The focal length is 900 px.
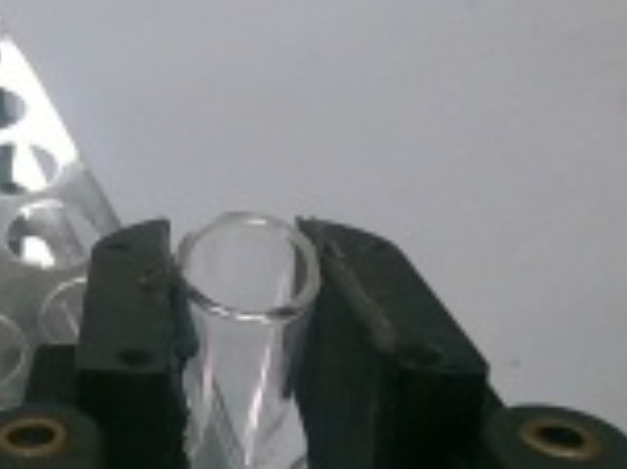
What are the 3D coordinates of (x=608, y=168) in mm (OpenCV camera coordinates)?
(101, -23, 342)

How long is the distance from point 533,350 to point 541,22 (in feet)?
0.61

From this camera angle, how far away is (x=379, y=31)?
39.1cm

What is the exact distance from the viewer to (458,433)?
8.4cm

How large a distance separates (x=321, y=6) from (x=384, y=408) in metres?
0.34

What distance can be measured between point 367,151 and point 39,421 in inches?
10.46

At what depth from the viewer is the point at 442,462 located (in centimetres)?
8.5

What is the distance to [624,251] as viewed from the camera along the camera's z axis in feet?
1.02

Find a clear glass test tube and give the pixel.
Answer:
(247,305)

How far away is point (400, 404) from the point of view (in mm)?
83

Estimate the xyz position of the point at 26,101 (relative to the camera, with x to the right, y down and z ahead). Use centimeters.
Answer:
(-6.9, -3.2, 21.0)

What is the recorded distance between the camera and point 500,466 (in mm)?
76

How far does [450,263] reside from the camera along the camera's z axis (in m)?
0.30

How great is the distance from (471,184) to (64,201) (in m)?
0.17

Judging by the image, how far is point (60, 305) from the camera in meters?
0.17
